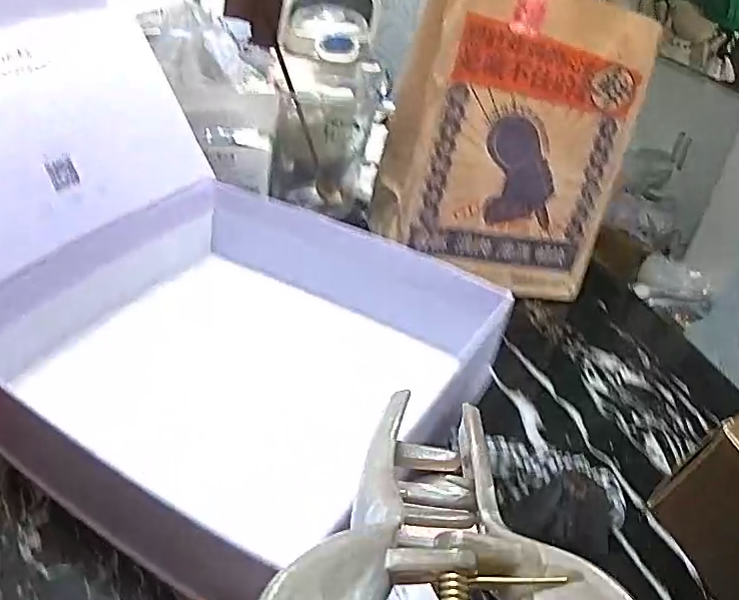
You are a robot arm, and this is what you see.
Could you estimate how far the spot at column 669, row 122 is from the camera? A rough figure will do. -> approximately 2148 mm
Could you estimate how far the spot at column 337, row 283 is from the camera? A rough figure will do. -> approximately 402 mm
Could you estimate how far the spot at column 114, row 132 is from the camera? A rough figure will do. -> approximately 362 mm
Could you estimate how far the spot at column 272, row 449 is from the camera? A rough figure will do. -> approximately 294 mm
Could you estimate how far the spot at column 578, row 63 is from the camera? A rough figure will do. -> approximately 373 mm
